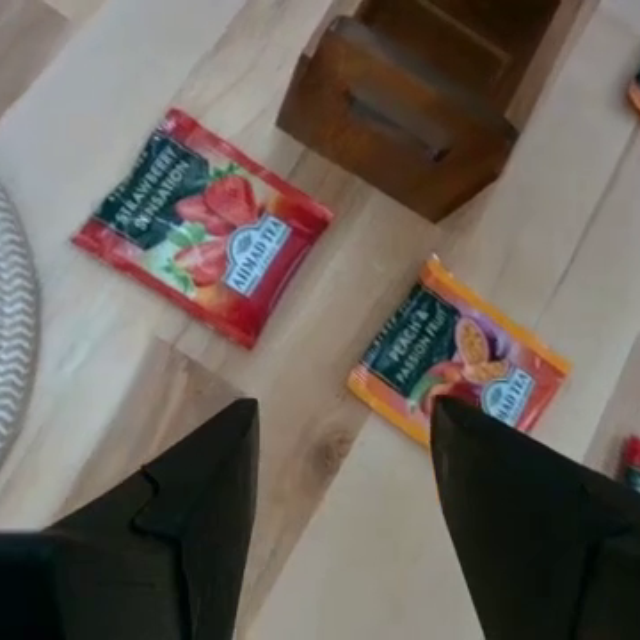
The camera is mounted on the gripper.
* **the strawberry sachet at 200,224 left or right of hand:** left
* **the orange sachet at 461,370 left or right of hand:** right
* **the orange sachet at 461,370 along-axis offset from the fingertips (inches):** 4.4
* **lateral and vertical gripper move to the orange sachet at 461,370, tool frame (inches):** 2.1 right; 1.5 down
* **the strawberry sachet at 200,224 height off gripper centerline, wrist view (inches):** 0.7 up
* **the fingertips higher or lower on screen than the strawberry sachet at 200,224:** lower
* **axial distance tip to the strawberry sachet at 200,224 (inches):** 4.6
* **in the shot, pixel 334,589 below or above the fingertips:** below
